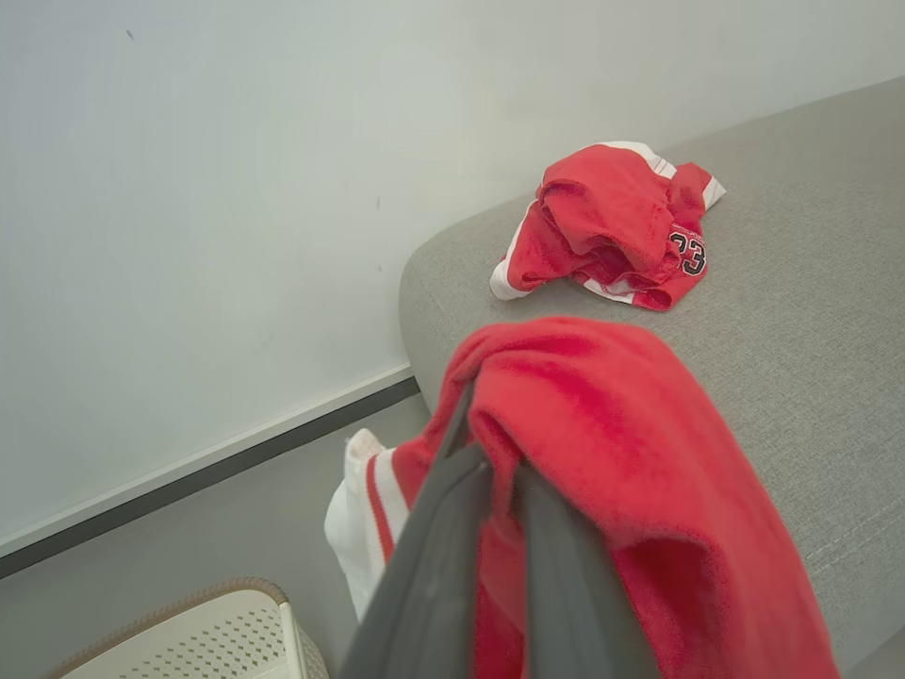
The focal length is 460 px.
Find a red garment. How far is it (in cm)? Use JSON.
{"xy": [612, 227], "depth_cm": 31.4}
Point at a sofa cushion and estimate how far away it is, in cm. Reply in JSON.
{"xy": [904, 282], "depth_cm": 31.1}
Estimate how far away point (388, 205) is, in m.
0.668
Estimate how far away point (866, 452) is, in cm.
25.3
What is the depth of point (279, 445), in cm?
79.4
